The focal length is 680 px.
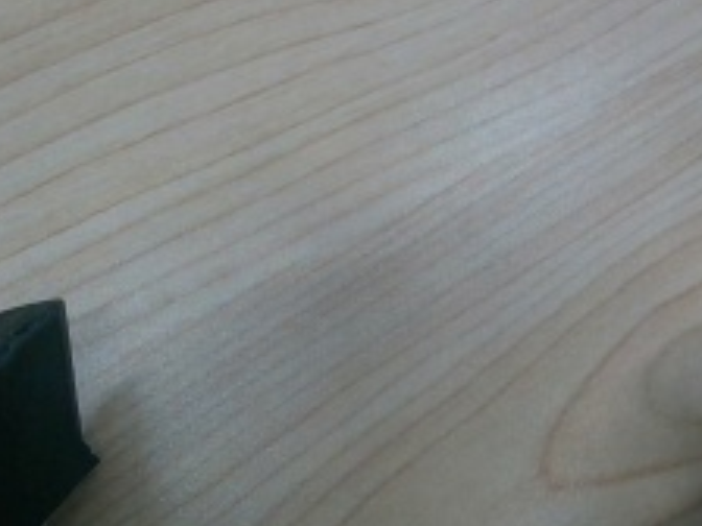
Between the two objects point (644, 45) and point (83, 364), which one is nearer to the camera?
point (83, 364)

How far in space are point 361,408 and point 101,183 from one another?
2.33 inches

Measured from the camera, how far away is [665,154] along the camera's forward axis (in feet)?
0.395

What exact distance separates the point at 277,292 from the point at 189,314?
0.046 ft

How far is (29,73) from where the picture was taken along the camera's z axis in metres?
0.128

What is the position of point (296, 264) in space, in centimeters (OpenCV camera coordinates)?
(-0.9, 0.0, 11.0)

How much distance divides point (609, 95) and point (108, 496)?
0.108 m

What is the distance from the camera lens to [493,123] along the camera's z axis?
123mm

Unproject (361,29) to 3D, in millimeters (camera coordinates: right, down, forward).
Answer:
(2, -45, 134)

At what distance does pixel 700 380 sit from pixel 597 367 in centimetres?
1.5

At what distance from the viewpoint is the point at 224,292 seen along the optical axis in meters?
0.107

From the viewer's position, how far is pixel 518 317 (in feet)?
0.345

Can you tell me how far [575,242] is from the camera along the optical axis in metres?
0.112

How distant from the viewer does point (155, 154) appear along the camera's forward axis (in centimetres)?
12.0

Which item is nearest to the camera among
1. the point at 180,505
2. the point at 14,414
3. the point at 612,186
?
the point at 14,414

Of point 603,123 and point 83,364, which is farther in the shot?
point 603,123

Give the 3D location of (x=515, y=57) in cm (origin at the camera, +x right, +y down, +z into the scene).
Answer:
(3.1, -3.8, 13.1)

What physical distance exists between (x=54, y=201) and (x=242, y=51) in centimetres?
4.5

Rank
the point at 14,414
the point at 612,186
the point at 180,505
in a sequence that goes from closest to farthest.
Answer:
the point at 14,414 → the point at 180,505 → the point at 612,186

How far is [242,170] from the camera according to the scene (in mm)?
118

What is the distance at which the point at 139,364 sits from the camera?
10.1 centimetres

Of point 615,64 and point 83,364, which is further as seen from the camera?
point 615,64

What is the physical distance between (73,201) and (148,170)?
0.044 ft
